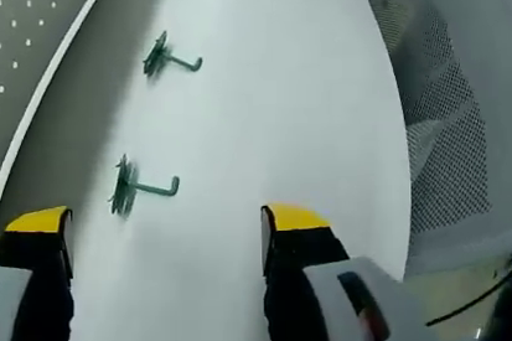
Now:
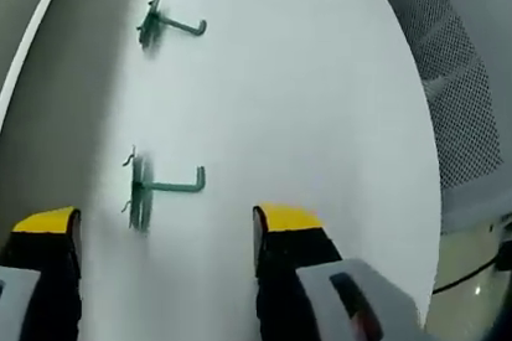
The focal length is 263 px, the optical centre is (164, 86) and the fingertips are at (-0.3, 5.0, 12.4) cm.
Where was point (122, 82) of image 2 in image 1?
[126, 104]
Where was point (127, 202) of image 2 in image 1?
[113, 194]
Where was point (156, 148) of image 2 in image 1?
[145, 157]
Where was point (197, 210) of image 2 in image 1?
[173, 210]
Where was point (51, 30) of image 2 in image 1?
[69, 66]
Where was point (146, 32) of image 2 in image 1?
[151, 65]
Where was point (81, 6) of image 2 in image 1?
[100, 39]
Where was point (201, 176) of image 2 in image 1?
[175, 184]
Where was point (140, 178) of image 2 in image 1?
[127, 178]
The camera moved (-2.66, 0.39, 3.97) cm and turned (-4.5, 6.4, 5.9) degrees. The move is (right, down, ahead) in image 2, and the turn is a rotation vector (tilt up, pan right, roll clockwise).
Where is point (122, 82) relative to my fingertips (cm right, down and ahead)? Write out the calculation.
Match in image 1: (126, 104)
Lens distortion: small
With the camera's turn undone = (126, 104) rotated by (4.5, -6.4, -5.9) degrees = (97, 89)
Disparity in x = 97 - 122 = -25 px
Pixels from centre = 97 - 164 = -67 px
Depth = (focal length * move right - pixels from centre * move ahead) / disparity = (263 * (-2.66) - (-67) * 3.97) / (-25) = (-699.58 - (-265.99)) / (-25) = -433.59 / (-25) = 17.3 cm
Right of the camera = (x - centre x) * depth / focal length = (122 - 164) * 17.3 / 263 = -2.8 cm
Down from the camera = (y - centre y) * depth / focal length = (82 - 86) * 17.3 / 263 = -0.3 cm
From the fingertips = (right, down, depth) - fingertips = (-2.8, -0.3, 17.3) - (-0.3, 5.0, 12.4) = (-2.5, -5.3, 4.9) cm
If I closed now, would that point be between the fingertips? no
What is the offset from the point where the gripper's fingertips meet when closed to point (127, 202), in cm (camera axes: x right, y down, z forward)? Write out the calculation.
Match in image 1: (113, 194)
Lens distortion: small
With the camera's turn undone = (113, 194) rotated by (4.5, -6.4, -5.9) degrees = (94, 179)
Disparity in x = 94 - 127 = -33 px
Pixels from centre = 94 - 164 = -70 px
Depth = (focal length * move right - pixels from centre * move ahead) / disparity = (263 * (-2.66) - (-70) * 3.97) / (-33) = (-699.58 - (-277.9)) / (-33) = -421.68 / (-33) = 12.8 cm
Right of the camera ~ -2.0 cm
Down from the camera ~ 6.1 cm
From the fingertips = (right, down, depth) - fingertips = (-2.0, 6.1, 12.8) - (-0.3, 5.0, 12.4) = (-1.7, 1.1, 0.4) cm
If I closed now, would that point be between the fingertips? maybe
